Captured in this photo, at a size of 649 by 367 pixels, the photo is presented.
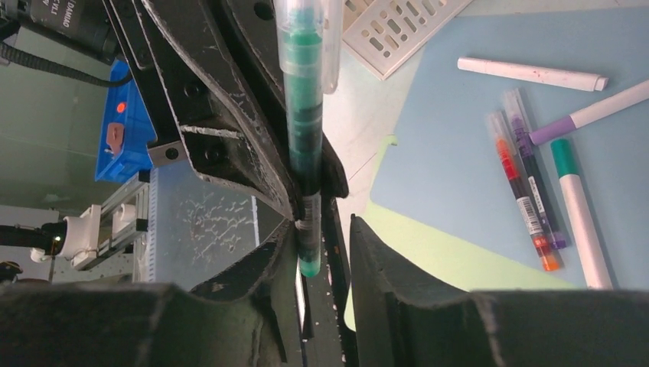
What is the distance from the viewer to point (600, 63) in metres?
0.258

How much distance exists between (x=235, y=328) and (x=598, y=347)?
0.042 meters

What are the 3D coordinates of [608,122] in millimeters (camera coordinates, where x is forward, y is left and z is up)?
(245, -211, 46)

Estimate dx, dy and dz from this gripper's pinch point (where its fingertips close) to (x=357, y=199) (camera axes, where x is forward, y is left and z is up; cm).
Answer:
(23.9, -3.7, -0.2)

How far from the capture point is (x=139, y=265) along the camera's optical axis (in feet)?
2.382

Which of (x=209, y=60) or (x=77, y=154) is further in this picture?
(x=77, y=154)

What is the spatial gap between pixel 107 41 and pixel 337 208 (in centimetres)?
28.4

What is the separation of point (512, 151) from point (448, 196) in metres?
0.068

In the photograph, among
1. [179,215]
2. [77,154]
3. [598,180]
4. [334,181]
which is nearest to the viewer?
[334,181]

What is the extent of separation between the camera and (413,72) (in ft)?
1.217

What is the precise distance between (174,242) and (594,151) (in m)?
0.655

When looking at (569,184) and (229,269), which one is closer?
(229,269)

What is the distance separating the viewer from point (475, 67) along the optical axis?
1.041 feet

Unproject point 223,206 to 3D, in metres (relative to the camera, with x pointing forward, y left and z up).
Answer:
(0.559, 0.177, -0.038)

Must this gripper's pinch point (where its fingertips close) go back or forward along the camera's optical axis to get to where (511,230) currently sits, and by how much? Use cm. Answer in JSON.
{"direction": "forward", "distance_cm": 12.2}

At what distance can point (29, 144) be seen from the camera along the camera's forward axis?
4.516 ft

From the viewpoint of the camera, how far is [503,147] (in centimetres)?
28.2

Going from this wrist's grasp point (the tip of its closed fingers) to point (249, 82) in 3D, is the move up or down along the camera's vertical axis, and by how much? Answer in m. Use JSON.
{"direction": "up", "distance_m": 0.054}

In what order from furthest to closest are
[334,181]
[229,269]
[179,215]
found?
[179,215] → [334,181] → [229,269]

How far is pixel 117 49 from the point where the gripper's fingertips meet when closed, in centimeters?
16.4

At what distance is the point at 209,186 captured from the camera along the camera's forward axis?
0.600 m

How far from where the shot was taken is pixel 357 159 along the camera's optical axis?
400 mm

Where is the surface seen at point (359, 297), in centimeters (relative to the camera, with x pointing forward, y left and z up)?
(9.9, -1.0, -3.4)

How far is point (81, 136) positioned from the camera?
1.424 m

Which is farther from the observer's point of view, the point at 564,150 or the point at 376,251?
the point at 564,150

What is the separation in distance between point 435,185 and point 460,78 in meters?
0.112

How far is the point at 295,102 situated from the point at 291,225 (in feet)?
0.177
